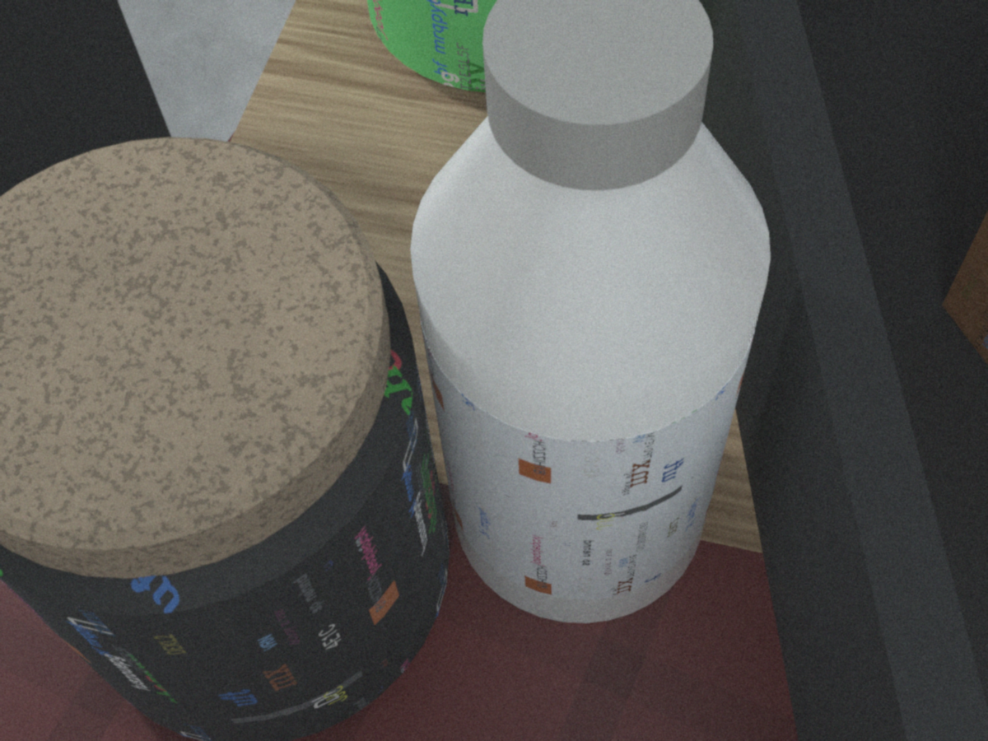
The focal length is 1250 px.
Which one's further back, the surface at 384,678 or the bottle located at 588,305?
surface at 384,678
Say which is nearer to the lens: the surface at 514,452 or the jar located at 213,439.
jar located at 213,439
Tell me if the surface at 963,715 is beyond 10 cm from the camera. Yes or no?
yes
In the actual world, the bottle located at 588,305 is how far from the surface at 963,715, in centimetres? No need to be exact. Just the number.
8
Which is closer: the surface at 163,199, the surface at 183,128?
surface at 163,199
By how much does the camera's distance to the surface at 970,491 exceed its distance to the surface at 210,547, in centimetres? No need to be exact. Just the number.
10
